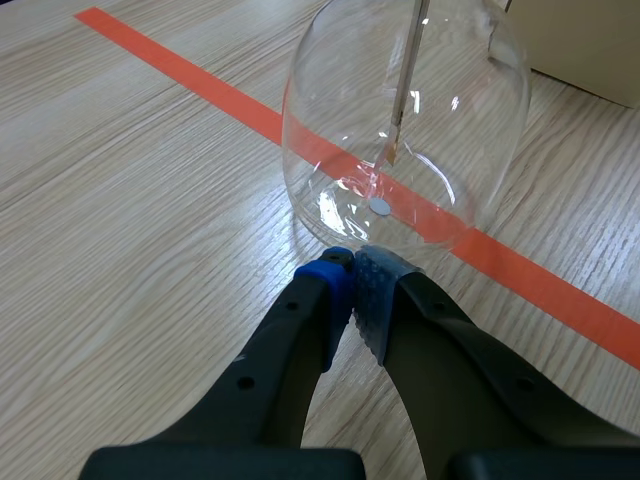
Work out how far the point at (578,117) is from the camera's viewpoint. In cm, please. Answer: The point at (578,117) is at a depth of 23.4 cm.
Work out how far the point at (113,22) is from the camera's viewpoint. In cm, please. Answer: The point at (113,22) is at a depth of 29.7 cm.
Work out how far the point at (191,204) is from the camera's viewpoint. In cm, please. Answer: The point at (191,204) is at a depth of 19.9 cm.
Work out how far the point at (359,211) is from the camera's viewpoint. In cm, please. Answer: The point at (359,211) is at a depth of 21.8 cm.
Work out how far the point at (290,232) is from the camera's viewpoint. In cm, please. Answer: The point at (290,232) is at a depth of 19.0 cm.
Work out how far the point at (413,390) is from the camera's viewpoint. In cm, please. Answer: The point at (413,390) is at a depth of 11.6 cm.
